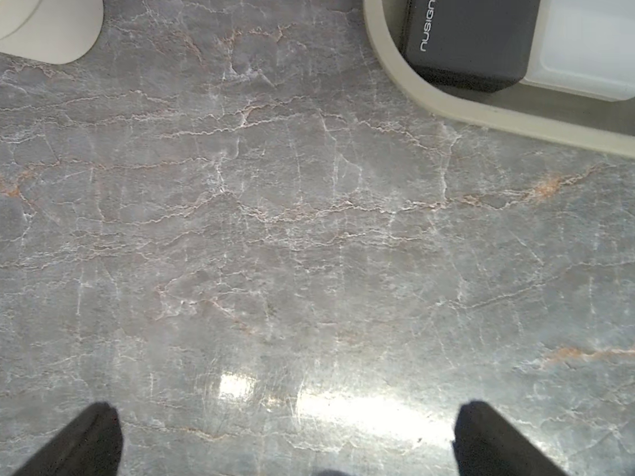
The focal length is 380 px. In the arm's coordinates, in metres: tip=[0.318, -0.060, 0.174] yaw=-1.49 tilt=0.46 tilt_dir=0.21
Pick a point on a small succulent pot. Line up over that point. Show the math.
Small succulent pot: at (39, 21)
Going straight down, the gripper lands at: (296, 282)
Offset right in the image ≈ -0.138 m
Offset up in the image ≈ 0.146 m
Image right, in the arm's axes = (cos(yaw), sin(yaw)) = (cos(-1.49), sin(-1.49)) = (0.081, -0.997)
Image up, in the arm's axes = (-sin(yaw), cos(yaw)) = (0.997, 0.081)
Move = offset right · image right + offset up · image up = -0.138 · (0.081, -0.997) + 0.146 · (0.997, 0.081) = (0.134, 0.149) m
New position = tip + move = (0.318, -0.060) + (0.134, 0.149) = (0.452, 0.089) m
Length of the move = √(0.134² + 0.149²) = 0.200 m
Lined up before moving (within 0.02 m)? 0.200 ≥ 0.02, so no
